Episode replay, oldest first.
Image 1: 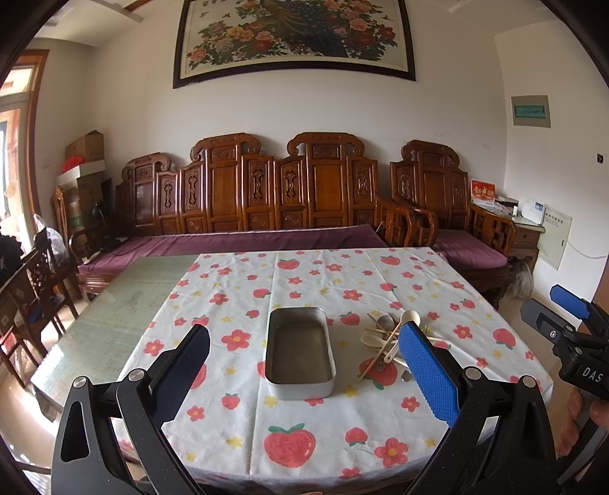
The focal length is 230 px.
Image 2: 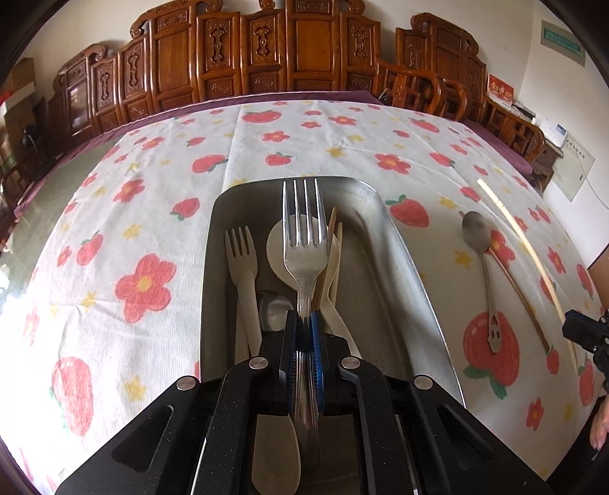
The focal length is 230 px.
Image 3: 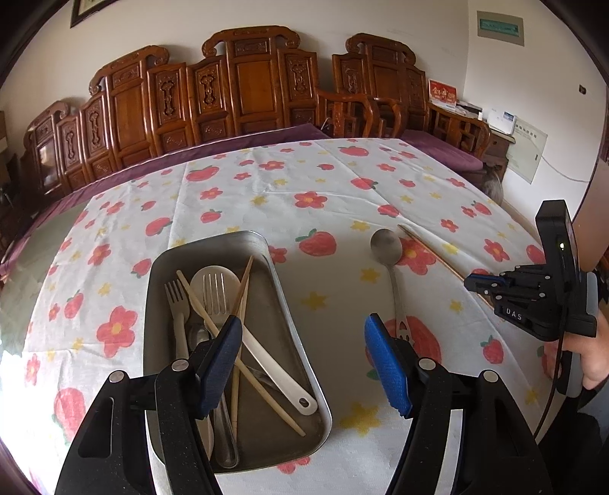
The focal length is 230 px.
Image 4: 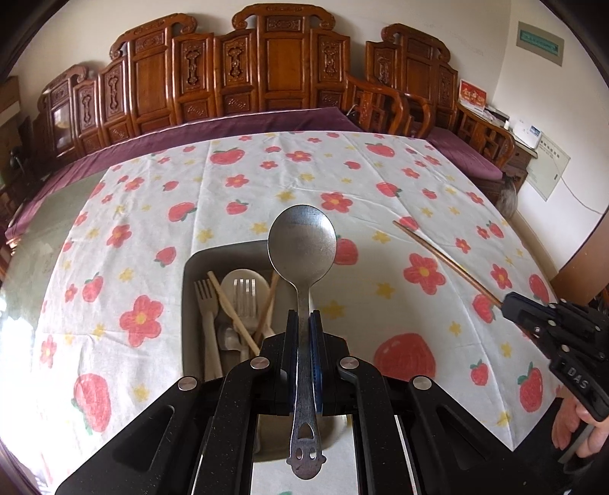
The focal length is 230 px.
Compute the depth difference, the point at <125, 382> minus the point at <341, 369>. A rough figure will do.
about 11 centimetres

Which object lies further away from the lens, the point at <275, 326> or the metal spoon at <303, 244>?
the point at <275, 326>

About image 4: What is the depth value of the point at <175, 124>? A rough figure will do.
about 94 centimetres

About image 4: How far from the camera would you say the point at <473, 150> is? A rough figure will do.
about 97 centimetres

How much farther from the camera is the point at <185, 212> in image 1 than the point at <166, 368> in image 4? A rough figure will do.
132 centimetres

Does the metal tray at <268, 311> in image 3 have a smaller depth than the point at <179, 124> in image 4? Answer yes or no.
yes

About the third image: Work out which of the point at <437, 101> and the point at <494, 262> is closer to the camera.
the point at <494, 262>

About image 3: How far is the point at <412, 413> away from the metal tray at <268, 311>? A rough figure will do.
about 19 centimetres

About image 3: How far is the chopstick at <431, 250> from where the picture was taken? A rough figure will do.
about 29 centimetres

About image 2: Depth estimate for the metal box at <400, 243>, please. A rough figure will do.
about 14 centimetres

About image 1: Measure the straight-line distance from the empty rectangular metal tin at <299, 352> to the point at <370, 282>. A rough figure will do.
about 35 centimetres

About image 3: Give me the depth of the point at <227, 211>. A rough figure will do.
about 36 centimetres

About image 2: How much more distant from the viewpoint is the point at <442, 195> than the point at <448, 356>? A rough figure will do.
about 17 centimetres

